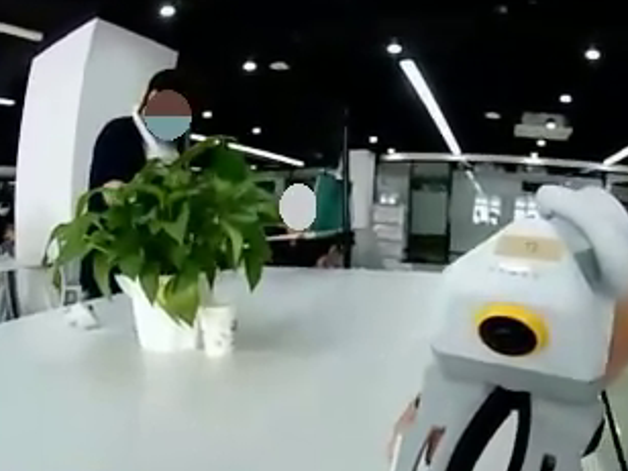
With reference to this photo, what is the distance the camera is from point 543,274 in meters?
0.132

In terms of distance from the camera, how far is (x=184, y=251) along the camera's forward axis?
2.010 feet

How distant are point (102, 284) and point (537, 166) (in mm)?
5006

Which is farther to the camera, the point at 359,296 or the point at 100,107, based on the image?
the point at 100,107

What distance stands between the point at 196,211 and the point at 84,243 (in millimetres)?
191

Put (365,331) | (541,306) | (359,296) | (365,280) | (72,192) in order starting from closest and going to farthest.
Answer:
(541,306) < (365,331) < (359,296) < (365,280) < (72,192)

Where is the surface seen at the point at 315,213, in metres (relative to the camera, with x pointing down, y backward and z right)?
(-0.097, -1.862, 0.003)

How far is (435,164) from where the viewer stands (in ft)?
16.135

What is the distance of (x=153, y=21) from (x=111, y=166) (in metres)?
2.677

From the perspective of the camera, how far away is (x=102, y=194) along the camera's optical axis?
2.220ft

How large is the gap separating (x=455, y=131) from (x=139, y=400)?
4.961 meters

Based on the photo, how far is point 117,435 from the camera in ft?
1.255

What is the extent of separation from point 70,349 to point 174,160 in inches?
14.82

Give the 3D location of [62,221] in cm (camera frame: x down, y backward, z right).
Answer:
(-17.1, -274.5, -184.9)

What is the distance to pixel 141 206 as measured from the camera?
0.622 meters

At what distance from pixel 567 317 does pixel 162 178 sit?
2.140 feet

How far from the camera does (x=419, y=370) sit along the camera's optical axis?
0.578m

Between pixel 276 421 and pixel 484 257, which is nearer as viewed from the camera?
pixel 484 257

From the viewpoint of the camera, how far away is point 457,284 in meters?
0.148

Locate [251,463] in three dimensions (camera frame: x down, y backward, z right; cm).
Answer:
(19.6, -34.0, -6.4)

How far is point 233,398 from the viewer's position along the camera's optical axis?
19.33 inches

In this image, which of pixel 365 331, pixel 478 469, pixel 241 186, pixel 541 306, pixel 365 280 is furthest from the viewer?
pixel 365 280

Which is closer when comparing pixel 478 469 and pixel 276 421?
pixel 478 469
